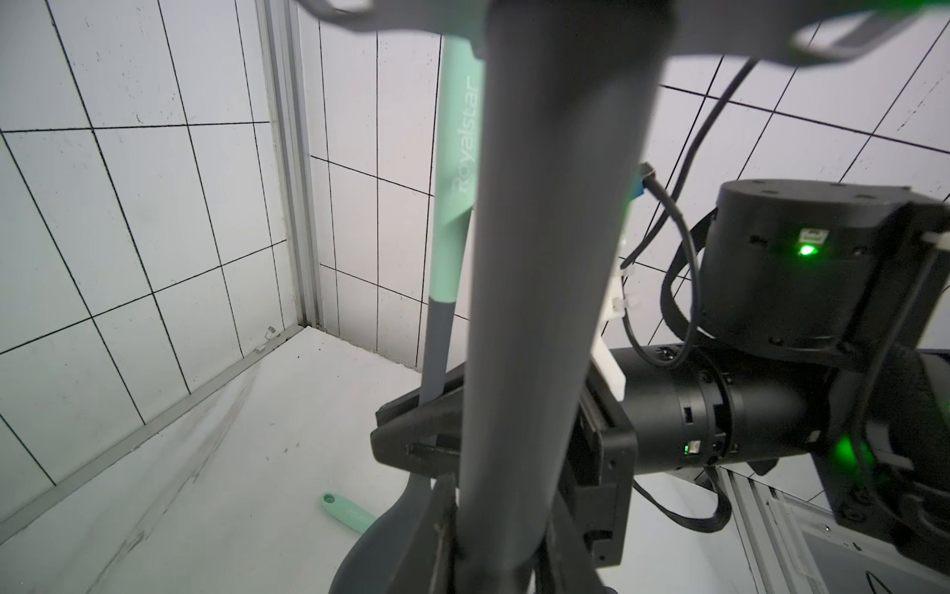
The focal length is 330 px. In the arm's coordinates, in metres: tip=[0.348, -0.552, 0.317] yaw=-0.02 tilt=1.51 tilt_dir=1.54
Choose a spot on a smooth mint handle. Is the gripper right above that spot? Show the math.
Smooth mint handle: pixel (341, 508)
Going straight down, the gripper lands: below the image
Gap right in the image ~ -0.104 m
Gap up in the image ~ 0.141 m
Image right, in the arm's axes = (cos(yaw), sin(yaw)) = (cos(-0.02), sin(-0.02)) = (1.000, -0.020)
Image up, in the arm's axes = (-sin(yaw), cos(yaw)) = (0.020, 1.000)
Move = gap right * image right + gap up * image up = -0.104 * (1.000, -0.020) + 0.141 * (0.020, 1.000) = (-0.101, 0.143) m
Goal = tip + move = (0.348, -0.552) + (-0.101, 0.143) = (0.247, -0.409) m
Distance to move = sqrt((-0.101)**2 + 0.143**2) = 0.175 m
Lined up (within 0.02 m)? 0.175 >= 0.02, so no
